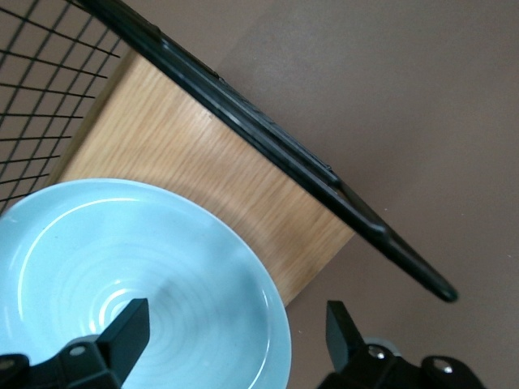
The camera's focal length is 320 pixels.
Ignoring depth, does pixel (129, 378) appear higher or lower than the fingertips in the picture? lower
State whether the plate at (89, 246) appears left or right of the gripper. left
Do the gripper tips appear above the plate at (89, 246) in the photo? no
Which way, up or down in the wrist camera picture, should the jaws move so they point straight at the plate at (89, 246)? up
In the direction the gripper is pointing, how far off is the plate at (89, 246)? 0.014 meters
